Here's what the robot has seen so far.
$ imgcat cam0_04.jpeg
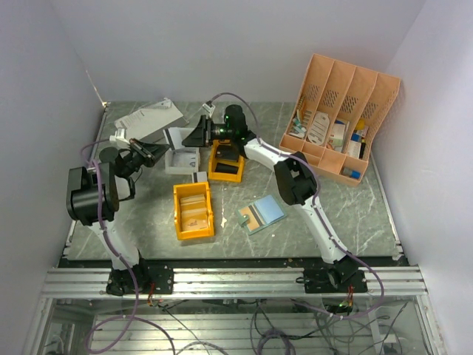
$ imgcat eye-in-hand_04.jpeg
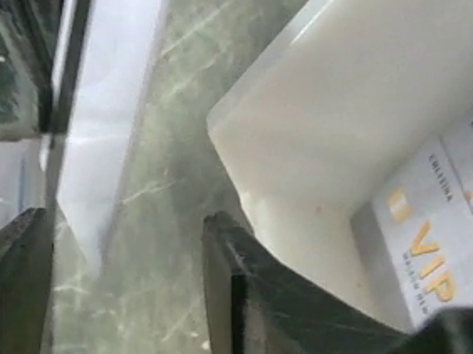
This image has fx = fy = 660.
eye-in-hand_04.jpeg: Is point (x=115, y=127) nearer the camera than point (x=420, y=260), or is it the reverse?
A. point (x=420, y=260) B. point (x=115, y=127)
B
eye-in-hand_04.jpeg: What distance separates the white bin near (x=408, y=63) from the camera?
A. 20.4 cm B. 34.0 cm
A
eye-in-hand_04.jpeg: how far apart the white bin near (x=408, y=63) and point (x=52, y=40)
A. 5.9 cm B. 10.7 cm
B
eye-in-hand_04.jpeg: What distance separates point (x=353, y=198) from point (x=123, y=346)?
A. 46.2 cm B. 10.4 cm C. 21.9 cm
C
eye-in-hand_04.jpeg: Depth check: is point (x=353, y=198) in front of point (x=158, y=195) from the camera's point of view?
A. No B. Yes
B
